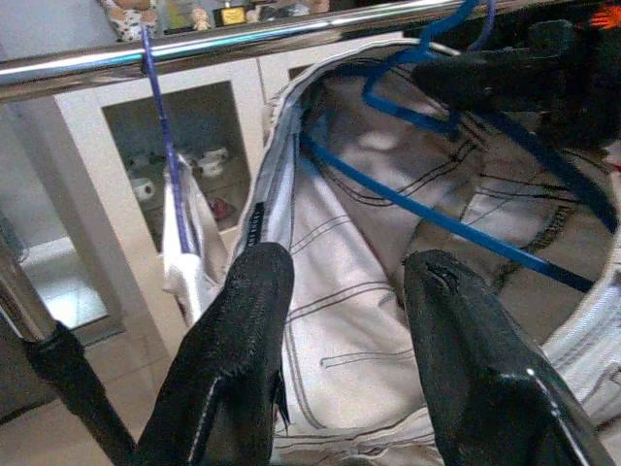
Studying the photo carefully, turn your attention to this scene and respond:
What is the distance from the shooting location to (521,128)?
228 millimetres

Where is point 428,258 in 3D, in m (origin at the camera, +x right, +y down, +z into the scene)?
(0.026, 0.005, 0.089)

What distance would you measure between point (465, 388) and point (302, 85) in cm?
19.0

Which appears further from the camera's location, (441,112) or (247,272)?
(441,112)

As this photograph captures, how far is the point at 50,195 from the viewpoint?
0.800m

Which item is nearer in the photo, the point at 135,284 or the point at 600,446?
the point at 600,446

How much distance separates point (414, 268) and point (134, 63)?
8.10 inches

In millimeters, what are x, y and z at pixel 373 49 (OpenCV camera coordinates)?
(36, -112, 237)

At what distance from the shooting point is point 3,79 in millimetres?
196

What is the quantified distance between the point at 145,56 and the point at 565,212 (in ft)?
0.864

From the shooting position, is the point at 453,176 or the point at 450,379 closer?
the point at 450,379

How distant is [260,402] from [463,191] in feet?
0.813

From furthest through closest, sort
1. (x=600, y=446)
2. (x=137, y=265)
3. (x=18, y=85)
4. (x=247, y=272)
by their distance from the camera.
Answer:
(x=137, y=265), (x=18, y=85), (x=247, y=272), (x=600, y=446)

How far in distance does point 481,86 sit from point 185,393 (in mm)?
211

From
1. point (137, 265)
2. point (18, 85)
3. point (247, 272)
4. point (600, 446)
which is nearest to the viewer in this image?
point (600, 446)

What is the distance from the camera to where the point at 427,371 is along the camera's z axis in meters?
0.085

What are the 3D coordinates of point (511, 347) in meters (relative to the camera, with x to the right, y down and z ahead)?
(0.032, 0.018, 0.063)

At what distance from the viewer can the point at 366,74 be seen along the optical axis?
0.259m

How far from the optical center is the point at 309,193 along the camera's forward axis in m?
0.281

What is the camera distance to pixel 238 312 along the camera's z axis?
2.71 inches

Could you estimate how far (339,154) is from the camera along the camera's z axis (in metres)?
0.283

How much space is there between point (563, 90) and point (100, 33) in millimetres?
997

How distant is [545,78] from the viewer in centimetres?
19.1
